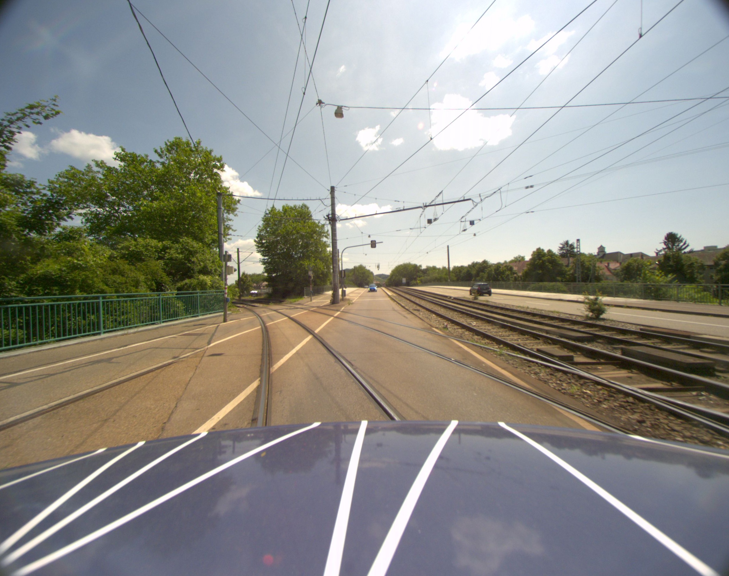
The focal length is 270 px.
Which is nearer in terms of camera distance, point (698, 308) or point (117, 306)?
point (117, 306)

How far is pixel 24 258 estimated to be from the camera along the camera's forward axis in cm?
703

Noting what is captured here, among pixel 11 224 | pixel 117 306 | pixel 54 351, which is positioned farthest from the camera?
pixel 117 306

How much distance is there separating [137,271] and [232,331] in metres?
6.62

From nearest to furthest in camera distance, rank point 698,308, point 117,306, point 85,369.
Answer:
point 85,369 → point 117,306 → point 698,308

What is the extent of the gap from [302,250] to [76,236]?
102ft

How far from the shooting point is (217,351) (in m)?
7.30

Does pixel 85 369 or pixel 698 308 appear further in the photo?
pixel 698 308

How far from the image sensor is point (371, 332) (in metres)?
9.18

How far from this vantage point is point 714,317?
480 inches

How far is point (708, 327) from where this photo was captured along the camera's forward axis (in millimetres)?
9603

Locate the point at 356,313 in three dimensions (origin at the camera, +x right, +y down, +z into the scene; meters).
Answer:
(-0.54, 1.57, 16.82)

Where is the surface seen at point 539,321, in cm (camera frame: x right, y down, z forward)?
(769, 147, 1171)

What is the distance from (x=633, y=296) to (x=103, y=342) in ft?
107

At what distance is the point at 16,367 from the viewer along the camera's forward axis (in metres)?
5.97

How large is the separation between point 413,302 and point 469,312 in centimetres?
840

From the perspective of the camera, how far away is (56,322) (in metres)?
8.32

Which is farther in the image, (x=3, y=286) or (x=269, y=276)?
(x=269, y=276)

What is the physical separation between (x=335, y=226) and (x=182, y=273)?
12.2 metres

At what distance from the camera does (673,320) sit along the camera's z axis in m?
11.3

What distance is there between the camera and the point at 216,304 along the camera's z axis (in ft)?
50.5

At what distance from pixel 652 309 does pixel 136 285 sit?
27.0 metres

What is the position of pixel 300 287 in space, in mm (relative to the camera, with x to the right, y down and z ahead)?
(-9073, -53, 38074)
